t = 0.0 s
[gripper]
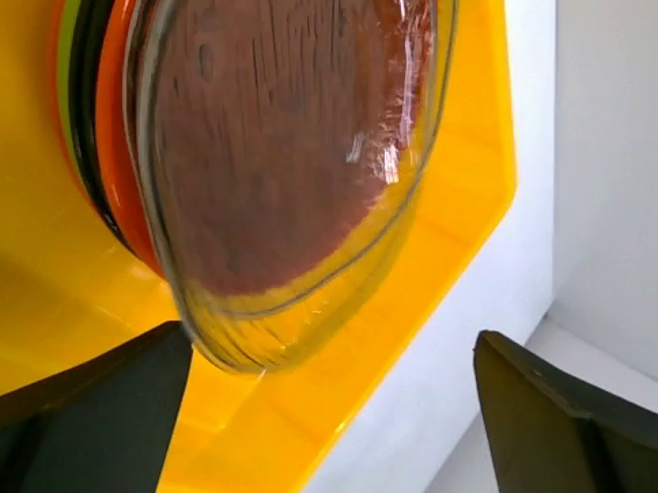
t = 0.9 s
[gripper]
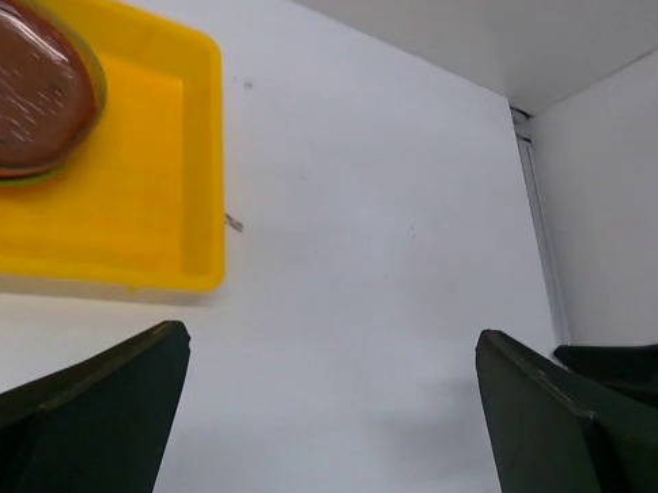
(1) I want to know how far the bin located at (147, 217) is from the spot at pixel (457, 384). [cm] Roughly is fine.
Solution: Close to 42 centimetres.
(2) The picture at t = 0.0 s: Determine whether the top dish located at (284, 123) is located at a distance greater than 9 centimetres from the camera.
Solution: Yes
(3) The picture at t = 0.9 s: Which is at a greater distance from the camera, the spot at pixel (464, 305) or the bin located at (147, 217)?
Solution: The spot at pixel (464, 305) is the more distant one.
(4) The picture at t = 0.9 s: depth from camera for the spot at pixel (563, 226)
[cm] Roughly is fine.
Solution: The camera is 93 centimetres from the spot at pixel (563, 226).
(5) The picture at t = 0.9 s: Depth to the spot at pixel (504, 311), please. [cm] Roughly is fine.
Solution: Roughly 76 centimetres.
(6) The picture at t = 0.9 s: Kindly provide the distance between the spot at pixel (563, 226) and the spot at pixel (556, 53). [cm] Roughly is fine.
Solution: Around 29 centimetres, point to point.
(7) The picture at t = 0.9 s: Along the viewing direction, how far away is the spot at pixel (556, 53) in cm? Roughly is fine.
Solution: Maybe 83 centimetres.
